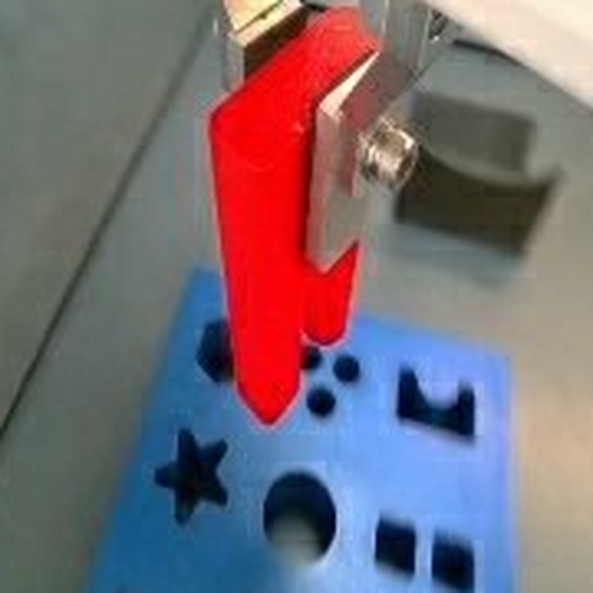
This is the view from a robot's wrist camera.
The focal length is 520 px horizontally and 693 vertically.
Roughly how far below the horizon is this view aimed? 52 deg
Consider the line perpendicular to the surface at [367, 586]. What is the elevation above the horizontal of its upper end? 89 deg
